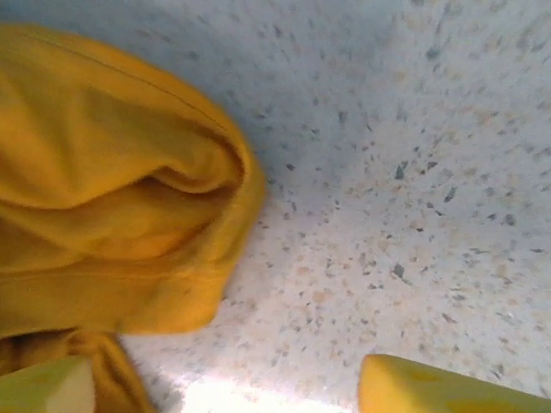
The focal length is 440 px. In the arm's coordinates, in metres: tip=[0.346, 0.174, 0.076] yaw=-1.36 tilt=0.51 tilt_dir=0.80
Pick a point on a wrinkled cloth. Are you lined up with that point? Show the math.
Wrinkled cloth: pixel (63, 198)
Spot straight below the gripper: (277, 308)
Error right in the picture ≈ -0.061 m
Error up in the picture ≈ 0.040 m
Picture right, in the arm's axes = (cos(yaw), sin(yaw)) = (cos(-1.36), sin(-1.36)) = (0.209, -0.978)
Picture up, in the arm's axes = (-sin(yaw), cos(yaw)) = (0.978, 0.209)
Move = error right × picture right + error up × picture up = -0.061 × (0.209, -0.978) + 0.040 × (0.978, 0.209) = (0.026, 0.068) m
Target = tip + move = (0.346, 0.174) + (0.026, 0.068) = (0.372, 0.242) m
Length of the move = √(0.026² + 0.068²) = 0.073 m
Lined up (within 0.02 m)? 0.073 ≥ 0.02, so no
